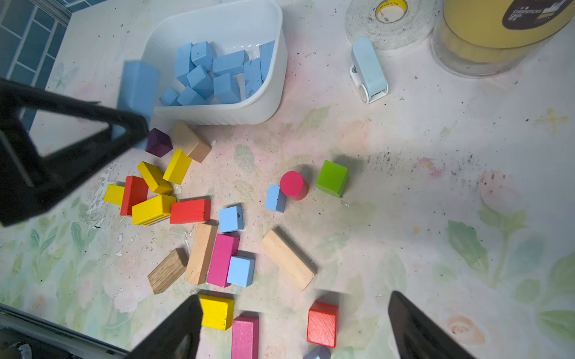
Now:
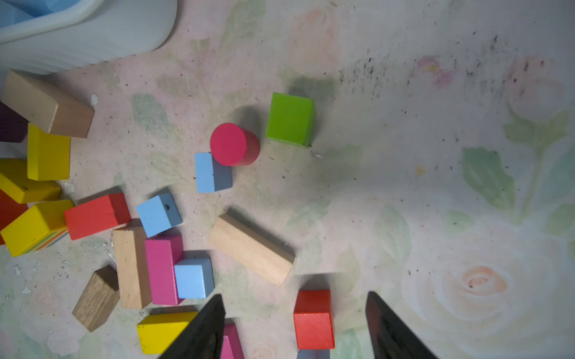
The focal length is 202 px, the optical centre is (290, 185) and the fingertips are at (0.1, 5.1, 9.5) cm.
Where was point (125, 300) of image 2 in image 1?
[188, 275]
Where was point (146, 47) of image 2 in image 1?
[256, 122]
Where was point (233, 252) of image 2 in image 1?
[274, 256]
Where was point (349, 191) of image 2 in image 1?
[364, 233]
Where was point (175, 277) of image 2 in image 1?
[229, 266]
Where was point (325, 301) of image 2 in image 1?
[334, 315]
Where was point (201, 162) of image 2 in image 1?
[272, 190]
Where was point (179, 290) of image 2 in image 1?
[228, 276]
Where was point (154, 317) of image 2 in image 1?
[202, 295]
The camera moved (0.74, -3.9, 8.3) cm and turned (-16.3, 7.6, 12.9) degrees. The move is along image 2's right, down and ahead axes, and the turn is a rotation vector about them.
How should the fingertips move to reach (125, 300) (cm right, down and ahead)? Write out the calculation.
Same point in image 1: (188, 275)
Lens distortion: small
Corrected for the turn = (188, 275) rotated by (16.3, -7.6, -12.9) degrees = (181, 239)
Shift in y = 239 - 300 = -61 px
Pixels from centre = 239 - 185 = 54 px
Depth = (focal length * move down - pixels from centre * move ahead) / shift = (202 * (-3.9) - 54 * 8.3) / (-61) = (-787.8 - 448.2) / (-61) = -1236 / (-61) = 20.3 cm
Right of the camera ~ -16.6 cm
Down from the camera ~ 10.8 cm
Offset = (right, down, depth) - fingertips = (-16.6, 10.8, 20.3) - (0.1, 5.1, 9.5) = (-16.7, 5.7, 10.8) cm
Between the fingers? no
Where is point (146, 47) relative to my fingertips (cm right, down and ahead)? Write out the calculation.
Same point in image 1: (256, 122)
Lens distortion: small
Corrected for the turn = (256, 122) rotated by (16.3, -7.6, -12.9) degrees = (198, 62)
Shift in x = 198 - 146 = 52 px
Pixels from centre = 198 - 290 = -92 px
Depth = (focal length * move right - pixels from centre * move ahead) / shift = (202 * 0.74 - (-92) * 8.3) / 52 = (149.48 - (-763.6)) / 52 = 913.08 / 52 = 17.6 cm
Right of the camera ~ -12.5 cm
Down from the camera ~ -11.3 cm
Offset = (right, down, depth) - fingertips = (-12.5, -11.3, 17.6) - (0.1, 5.1, 9.5) = (-12.6, -16.4, 8.1) cm
Between the fingers? no
